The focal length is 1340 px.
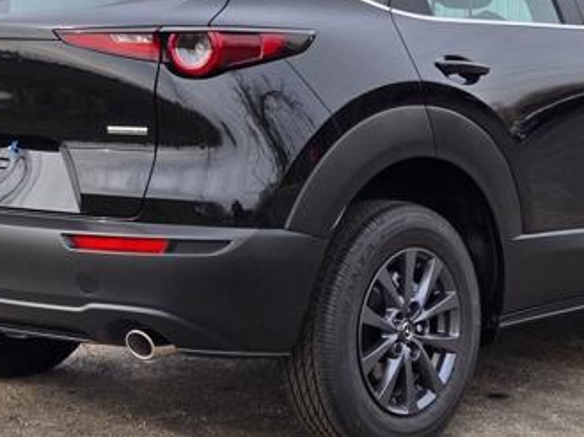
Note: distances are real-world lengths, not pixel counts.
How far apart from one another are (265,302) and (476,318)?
0.85m

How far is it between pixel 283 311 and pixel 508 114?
107cm

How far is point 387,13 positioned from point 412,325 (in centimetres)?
92

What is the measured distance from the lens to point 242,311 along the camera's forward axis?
3.54m

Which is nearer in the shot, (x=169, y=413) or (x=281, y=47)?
(x=281, y=47)

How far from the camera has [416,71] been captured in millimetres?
3886

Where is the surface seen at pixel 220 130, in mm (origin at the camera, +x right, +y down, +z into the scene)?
(-184, -229, 3497)

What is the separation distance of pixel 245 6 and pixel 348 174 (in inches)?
21.1

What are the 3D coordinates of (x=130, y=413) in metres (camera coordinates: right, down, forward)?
(-0.53, 0.64, 4.46)

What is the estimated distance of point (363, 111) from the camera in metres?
3.71

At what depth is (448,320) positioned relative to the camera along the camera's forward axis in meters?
4.06

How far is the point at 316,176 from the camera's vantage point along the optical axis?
11.8 ft

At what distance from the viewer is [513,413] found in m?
4.39

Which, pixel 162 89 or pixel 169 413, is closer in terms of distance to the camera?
pixel 162 89

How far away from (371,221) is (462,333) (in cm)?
53

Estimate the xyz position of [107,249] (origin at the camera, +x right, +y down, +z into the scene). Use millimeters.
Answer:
(-480, 80, 3530)

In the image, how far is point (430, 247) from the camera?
3.95 m

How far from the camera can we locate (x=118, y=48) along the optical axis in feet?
11.7

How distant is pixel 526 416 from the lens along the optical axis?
4346 millimetres

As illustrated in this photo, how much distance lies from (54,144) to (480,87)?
130 cm

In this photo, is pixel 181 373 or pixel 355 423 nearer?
pixel 355 423
